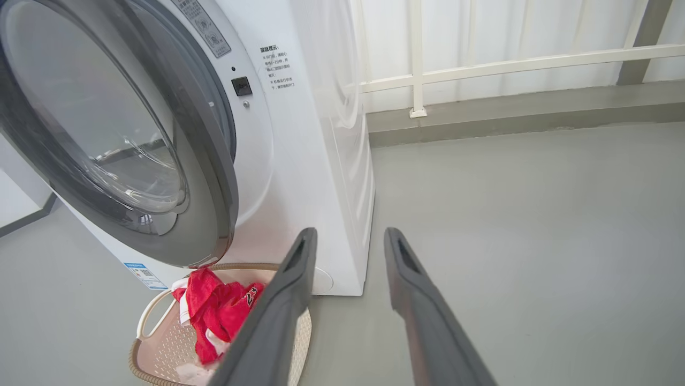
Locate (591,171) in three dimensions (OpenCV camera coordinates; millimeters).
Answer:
(748, -57, 764)

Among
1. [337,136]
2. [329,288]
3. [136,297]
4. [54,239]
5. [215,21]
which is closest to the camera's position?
[215,21]

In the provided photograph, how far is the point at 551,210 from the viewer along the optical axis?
68.1 cm

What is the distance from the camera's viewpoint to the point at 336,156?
41.7 centimetres

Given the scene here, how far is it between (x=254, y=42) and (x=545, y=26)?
117.7 centimetres

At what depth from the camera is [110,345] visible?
620mm

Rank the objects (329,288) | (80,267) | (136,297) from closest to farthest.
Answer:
(329,288) < (136,297) < (80,267)

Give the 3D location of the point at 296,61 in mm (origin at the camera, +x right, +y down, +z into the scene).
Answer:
(-52, -150, 307)

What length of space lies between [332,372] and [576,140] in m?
1.068

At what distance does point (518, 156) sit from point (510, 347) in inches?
26.54

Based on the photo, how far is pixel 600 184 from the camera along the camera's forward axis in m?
0.714

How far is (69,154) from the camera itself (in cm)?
44.3

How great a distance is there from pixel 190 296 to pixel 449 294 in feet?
1.653

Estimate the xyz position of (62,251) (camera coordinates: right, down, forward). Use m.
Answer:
(-1.133, 0.248, 1.017)

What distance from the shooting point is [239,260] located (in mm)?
557

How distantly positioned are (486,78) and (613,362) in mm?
1089

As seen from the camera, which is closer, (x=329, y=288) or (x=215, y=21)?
(x=215, y=21)

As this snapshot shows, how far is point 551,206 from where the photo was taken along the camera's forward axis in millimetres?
693

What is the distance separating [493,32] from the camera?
100.4 centimetres

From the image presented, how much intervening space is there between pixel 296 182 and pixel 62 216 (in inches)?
62.27

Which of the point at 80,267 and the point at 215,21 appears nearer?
the point at 215,21

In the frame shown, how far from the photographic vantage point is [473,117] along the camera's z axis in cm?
105.9
